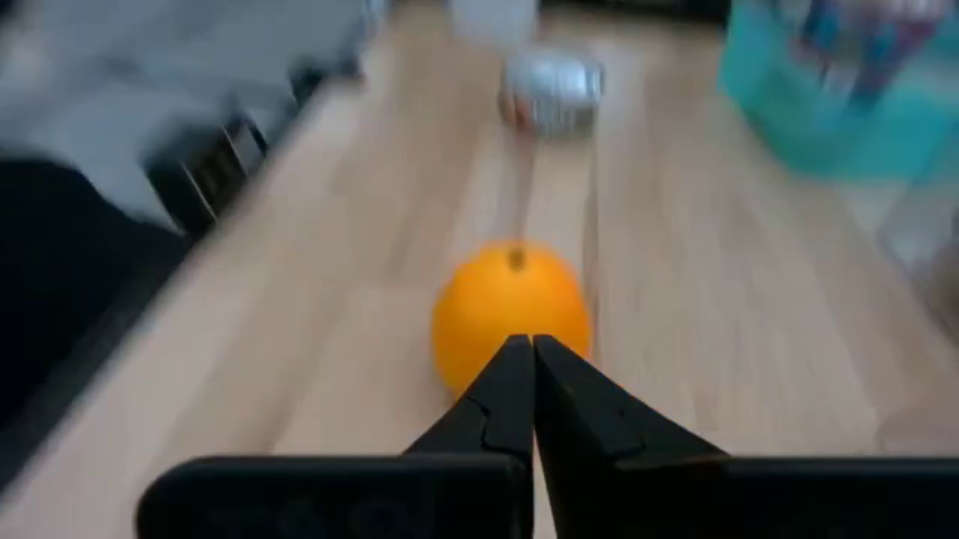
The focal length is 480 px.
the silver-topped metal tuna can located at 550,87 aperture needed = 7.7 cm
